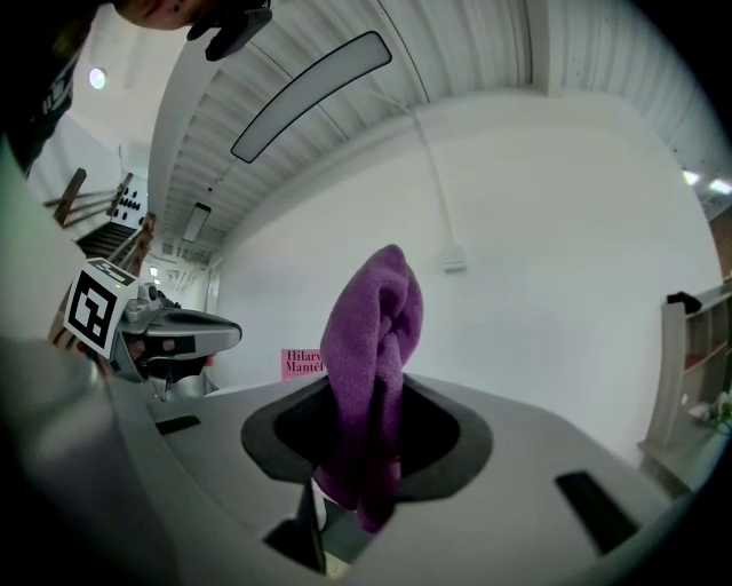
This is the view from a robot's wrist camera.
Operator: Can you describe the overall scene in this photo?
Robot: A wide fisheye view from a gripper looks out at a room with a large white wall and a pale ribbed ceiling with light fixtures. A soft piece of fabric is bunched up in front of the camera, and another handheld device with a black-and-white marker cube is on the left. Part of a person shows at the upper left, and there are shelves at the right edge.
Operator: Tell which is farther away: point (392, 421) or point (507, 240). Reply in plain English.
Robot: Farther: point (507, 240)
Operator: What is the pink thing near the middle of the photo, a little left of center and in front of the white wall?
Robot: It looks like a pink book with the name Hilary Mantel on it.
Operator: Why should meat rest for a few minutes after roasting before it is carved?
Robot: Resting lets the juices settle back into the meat, so less runs out when it is cut.
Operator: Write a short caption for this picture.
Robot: Gripper camera view of a held cloth
